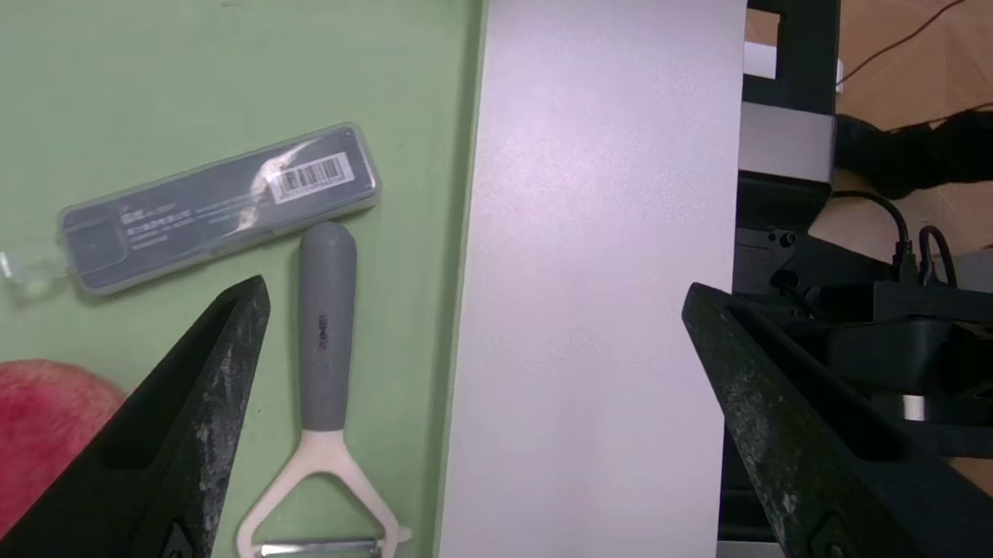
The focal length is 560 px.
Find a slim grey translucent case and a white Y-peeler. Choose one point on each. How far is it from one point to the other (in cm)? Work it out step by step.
Slim grey translucent case: at (162, 226), depth ≈ 22.2 cm
White Y-peeler: at (328, 248), depth ≈ 22.4 cm
Difference across the image ≈ 6.6 cm
Depth difference = 22.4 − 22.2 = 0.2 cm
Straight-line distance = √(difference across the image² + depth difference²) = √(6.6² + 0.2²) = 6.6 cm
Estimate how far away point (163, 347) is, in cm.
23.2
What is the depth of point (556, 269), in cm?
26.4
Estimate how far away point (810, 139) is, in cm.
39.2
